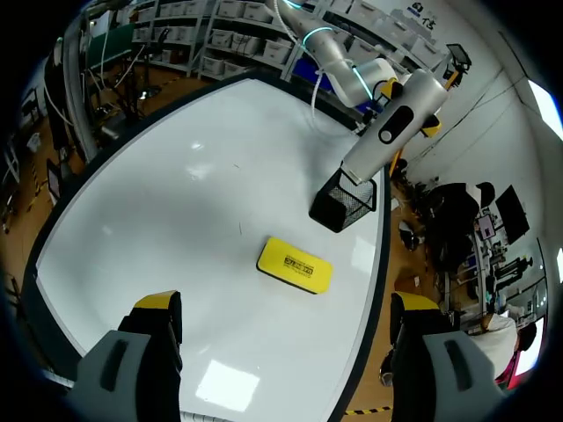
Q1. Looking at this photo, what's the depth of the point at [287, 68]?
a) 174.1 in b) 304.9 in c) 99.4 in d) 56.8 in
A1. d)

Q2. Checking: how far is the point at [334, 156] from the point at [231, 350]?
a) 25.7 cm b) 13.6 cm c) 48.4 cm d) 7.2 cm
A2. c)

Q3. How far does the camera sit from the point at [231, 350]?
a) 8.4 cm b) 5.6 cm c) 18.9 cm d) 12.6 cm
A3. c)

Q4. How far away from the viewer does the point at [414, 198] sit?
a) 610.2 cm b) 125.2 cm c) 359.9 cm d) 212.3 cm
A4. d)

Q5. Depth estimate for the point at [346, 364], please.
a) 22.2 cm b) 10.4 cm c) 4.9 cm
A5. a)

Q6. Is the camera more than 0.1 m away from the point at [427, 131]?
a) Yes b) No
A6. a)

